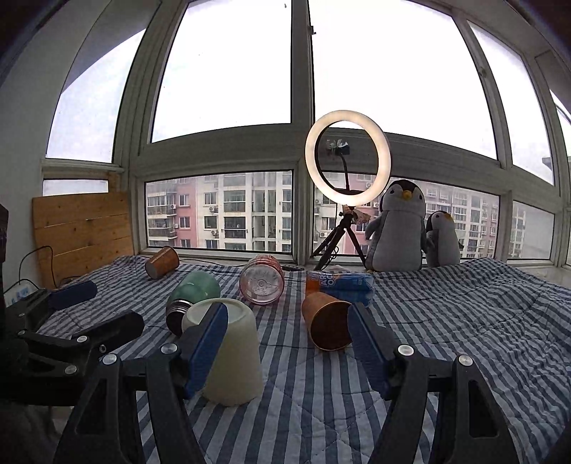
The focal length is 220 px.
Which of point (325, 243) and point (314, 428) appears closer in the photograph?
point (314, 428)

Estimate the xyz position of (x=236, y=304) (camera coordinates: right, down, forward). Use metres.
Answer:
(-0.046, 0.053, 0.197)

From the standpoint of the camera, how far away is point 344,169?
54.4 centimetres

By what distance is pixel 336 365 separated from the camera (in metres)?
0.24

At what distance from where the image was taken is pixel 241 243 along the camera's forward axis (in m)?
0.79

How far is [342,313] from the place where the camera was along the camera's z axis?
0.28 metres

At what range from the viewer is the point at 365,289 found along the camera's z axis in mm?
361

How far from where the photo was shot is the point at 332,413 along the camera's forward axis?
0.535ft

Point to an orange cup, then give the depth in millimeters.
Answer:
(327, 327), 291 millimeters

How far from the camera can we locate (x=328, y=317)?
29.1 centimetres

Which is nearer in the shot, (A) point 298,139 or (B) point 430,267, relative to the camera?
(B) point 430,267

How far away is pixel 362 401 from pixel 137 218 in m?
0.96

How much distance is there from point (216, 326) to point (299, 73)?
0.80 metres

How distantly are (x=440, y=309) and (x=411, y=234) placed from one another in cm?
28.1

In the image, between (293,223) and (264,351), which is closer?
(264,351)

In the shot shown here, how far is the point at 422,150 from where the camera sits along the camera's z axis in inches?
22.91

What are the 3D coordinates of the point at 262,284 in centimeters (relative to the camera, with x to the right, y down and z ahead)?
(-4.4, 6.8, 40.2)

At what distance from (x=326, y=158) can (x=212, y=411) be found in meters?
0.63
